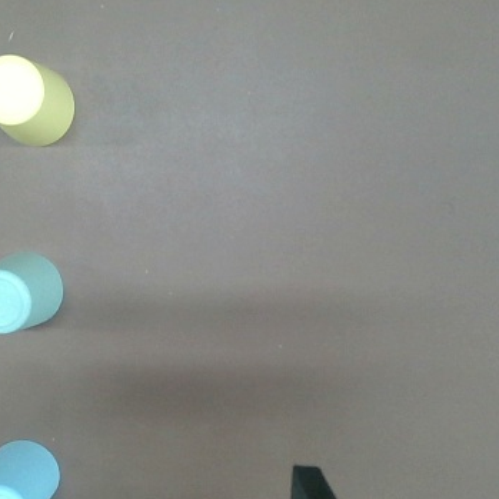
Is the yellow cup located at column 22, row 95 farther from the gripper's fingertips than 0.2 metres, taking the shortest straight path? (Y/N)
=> Y
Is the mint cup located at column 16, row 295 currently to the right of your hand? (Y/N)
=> N
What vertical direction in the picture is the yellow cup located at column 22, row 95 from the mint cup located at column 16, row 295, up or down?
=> up
